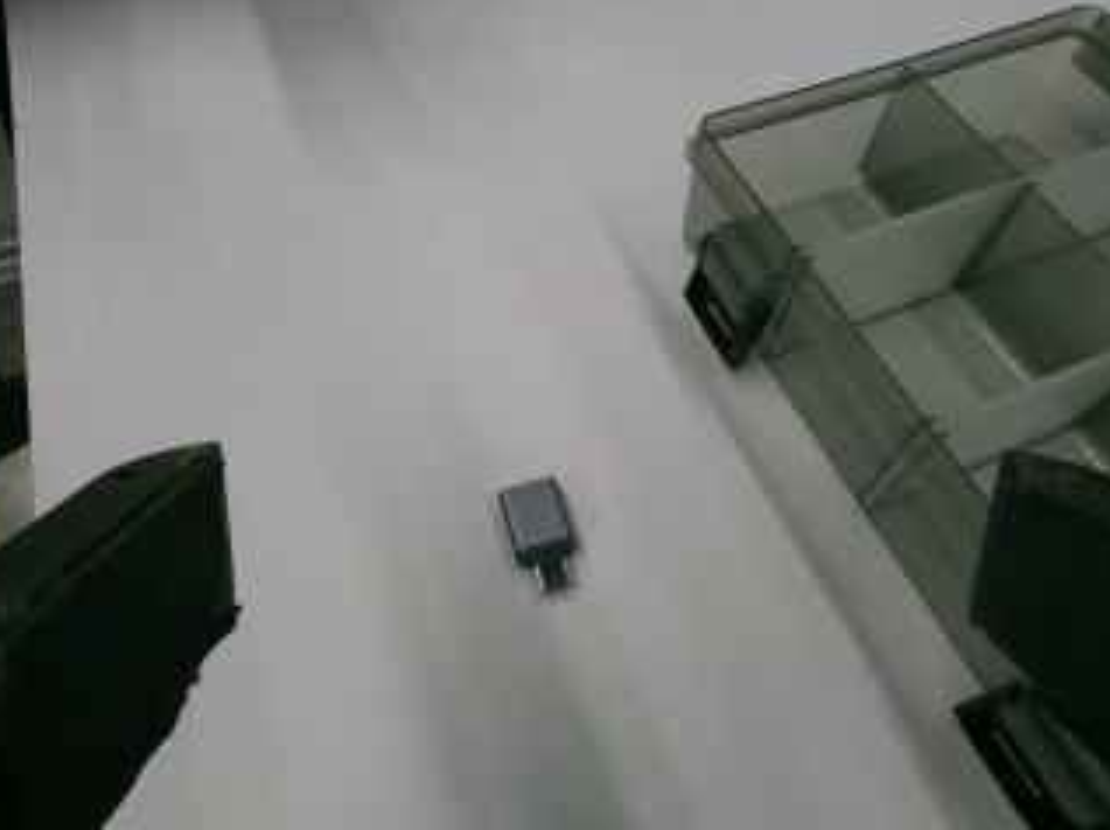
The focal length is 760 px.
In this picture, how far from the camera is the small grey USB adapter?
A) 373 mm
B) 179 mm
B) 179 mm
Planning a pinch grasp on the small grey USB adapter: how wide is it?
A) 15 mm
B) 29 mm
A) 15 mm
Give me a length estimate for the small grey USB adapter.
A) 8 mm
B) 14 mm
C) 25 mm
C) 25 mm
